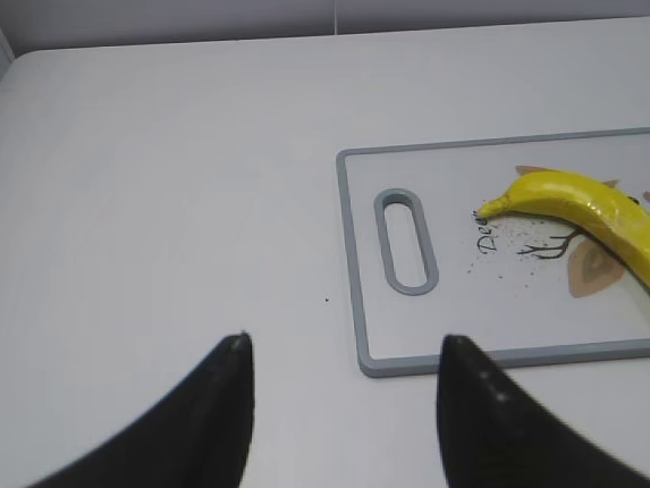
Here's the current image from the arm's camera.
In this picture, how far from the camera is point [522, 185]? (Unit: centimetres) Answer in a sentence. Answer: Measured from the camera, point [522, 185] is 44.7 centimetres away.
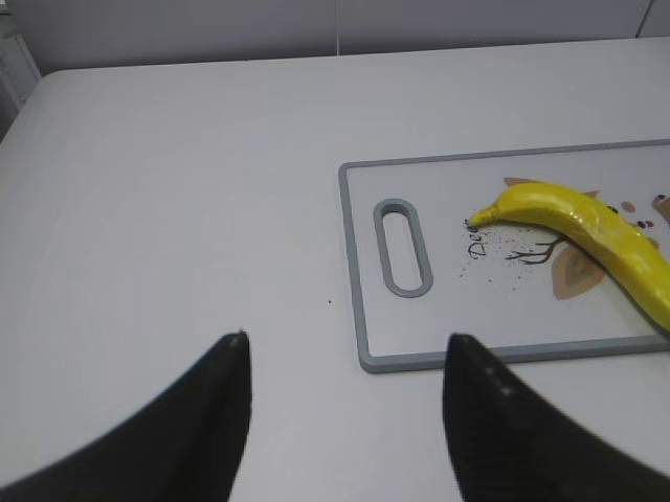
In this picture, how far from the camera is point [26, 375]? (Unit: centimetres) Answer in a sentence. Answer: Measured from the camera, point [26, 375] is 38.7 centimetres away.
